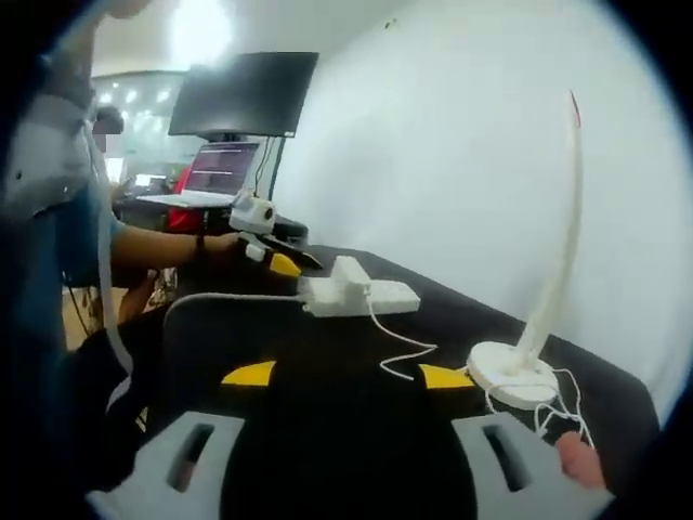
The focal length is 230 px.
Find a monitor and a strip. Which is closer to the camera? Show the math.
Monitor: at (244, 98), depth ≈ 61.3 cm
Strip: at (363, 293), depth ≈ 28.1 cm
Comparison: 28.1 < 61.3
Answer: strip
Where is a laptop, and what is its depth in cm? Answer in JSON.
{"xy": [211, 179], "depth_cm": 71.9}
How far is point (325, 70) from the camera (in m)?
1.632
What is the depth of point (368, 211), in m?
1.026
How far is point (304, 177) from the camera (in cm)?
169.8
